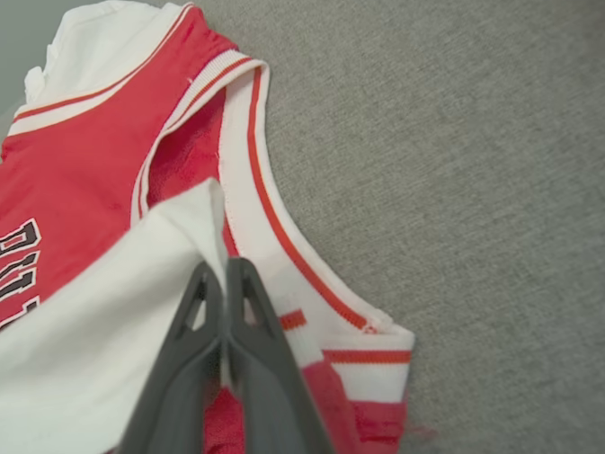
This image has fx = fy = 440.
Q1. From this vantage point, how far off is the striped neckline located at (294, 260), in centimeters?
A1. 15.7 centimeters.

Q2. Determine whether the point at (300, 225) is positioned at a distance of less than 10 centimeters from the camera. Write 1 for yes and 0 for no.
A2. 0

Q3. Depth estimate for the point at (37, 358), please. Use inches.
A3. 4.5 inches.

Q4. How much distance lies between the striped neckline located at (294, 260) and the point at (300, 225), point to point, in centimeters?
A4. 1.5 centimeters.

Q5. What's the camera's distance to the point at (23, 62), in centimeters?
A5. 65.9 centimeters.

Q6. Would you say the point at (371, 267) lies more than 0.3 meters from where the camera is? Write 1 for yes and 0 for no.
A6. 0

